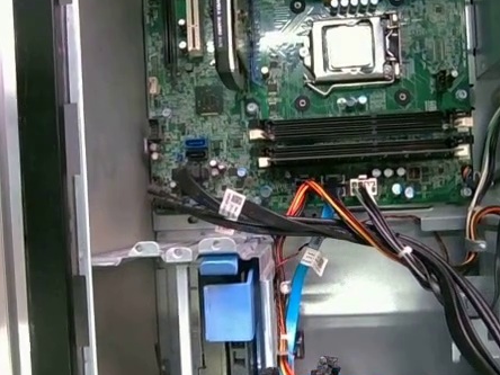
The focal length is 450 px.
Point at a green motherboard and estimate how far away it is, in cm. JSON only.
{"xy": [307, 55], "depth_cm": 33.7}
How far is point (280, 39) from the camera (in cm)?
34.0
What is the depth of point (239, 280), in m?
0.207
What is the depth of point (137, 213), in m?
0.318
